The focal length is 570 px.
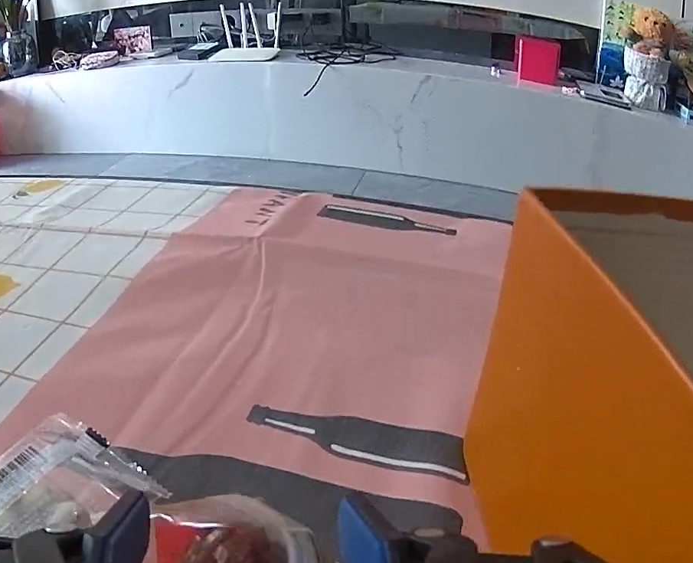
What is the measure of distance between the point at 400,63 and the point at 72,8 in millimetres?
1255

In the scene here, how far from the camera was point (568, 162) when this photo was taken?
4.924 ft

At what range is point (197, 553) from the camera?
128 mm

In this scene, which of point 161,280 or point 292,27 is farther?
point 292,27

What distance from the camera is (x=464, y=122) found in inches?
60.04

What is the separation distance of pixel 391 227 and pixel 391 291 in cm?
8.8

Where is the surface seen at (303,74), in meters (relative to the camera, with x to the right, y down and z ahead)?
(-0.103, -0.588, 1.554)

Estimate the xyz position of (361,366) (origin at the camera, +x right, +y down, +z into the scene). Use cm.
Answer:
(0.8, 4.1, 27.8)

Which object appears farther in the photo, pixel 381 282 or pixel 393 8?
pixel 393 8

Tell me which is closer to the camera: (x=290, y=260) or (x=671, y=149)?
(x=290, y=260)

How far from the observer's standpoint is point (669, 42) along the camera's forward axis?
4.557ft

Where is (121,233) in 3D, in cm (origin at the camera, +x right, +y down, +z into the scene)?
(-15.7, -3.7, 38.5)

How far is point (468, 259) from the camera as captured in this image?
0.373 metres

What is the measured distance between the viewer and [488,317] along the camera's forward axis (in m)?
0.316

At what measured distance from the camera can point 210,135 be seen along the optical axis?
170.1 cm

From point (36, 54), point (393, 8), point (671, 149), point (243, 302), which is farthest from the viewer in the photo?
point (36, 54)

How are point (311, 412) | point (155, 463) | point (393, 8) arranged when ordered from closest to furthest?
1. point (155, 463)
2. point (311, 412)
3. point (393, 8)

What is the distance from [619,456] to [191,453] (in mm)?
170

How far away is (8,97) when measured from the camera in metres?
1.776

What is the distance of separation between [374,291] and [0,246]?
0.935 ft

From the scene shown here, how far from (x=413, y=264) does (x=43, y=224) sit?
28.2cm

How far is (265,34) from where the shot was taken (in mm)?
1707

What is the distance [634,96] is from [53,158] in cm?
189.4
